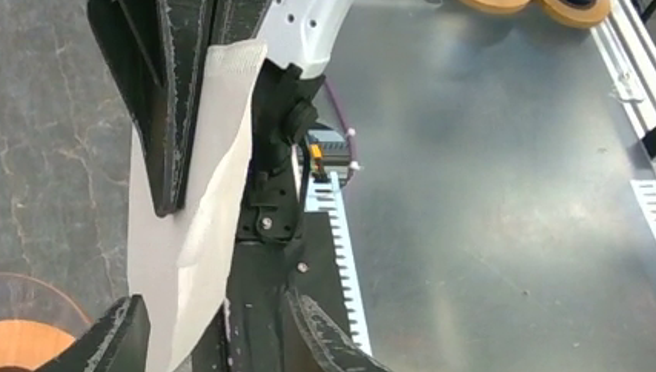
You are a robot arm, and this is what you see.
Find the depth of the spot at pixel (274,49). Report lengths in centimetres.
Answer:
54.2cm.
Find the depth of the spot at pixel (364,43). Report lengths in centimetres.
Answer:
81.3cm.
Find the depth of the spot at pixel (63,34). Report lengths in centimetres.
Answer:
70.8cm.
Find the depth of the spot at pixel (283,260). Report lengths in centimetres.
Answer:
62.2cm.
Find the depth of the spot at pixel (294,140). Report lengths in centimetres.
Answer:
57.4cm.
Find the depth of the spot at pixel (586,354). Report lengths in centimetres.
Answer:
65.3cm.
